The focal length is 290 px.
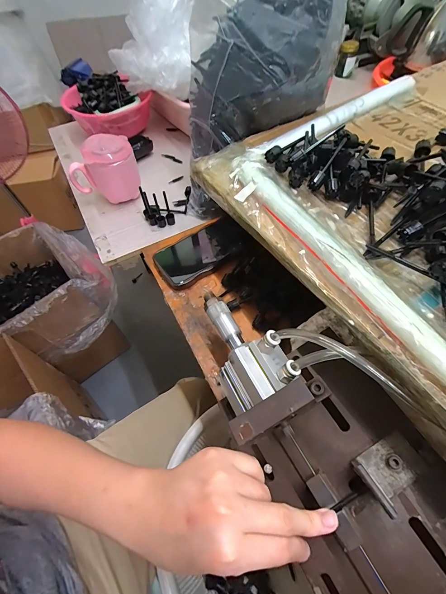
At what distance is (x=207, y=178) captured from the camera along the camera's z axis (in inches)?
13.17

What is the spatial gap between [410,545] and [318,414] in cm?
11.1

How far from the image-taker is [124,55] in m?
0.52

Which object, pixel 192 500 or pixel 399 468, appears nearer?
pixel 192 500

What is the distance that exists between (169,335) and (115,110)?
0.86 m

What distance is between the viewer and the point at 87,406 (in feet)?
2.83

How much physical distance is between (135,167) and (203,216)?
14.7 cm

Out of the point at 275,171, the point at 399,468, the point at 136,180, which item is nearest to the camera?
the point at 399,468

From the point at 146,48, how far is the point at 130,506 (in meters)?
0.70

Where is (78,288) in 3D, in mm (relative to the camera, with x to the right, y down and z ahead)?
(-398, -24, 785)

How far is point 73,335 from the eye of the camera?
2.670 feet

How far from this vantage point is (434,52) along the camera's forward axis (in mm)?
658

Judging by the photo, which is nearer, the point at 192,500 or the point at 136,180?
the point at 192,500

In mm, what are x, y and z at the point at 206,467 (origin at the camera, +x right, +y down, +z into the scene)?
(-12, 123, 205)

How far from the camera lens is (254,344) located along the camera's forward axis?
265 mm

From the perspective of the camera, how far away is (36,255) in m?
0.96

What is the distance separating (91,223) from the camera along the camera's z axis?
514 millimetres

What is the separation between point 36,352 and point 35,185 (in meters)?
0.87

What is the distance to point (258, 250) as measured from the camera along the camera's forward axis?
16.80 inches

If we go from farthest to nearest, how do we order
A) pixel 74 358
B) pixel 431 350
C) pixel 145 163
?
pixel 74 358, pixel 145 163, pixel 431 350

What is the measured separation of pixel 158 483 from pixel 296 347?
153 millimetres

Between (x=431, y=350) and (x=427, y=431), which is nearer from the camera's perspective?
(x=431, y=350)

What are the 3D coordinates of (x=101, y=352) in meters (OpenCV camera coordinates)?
(-0.422, 0.193, 0.991)
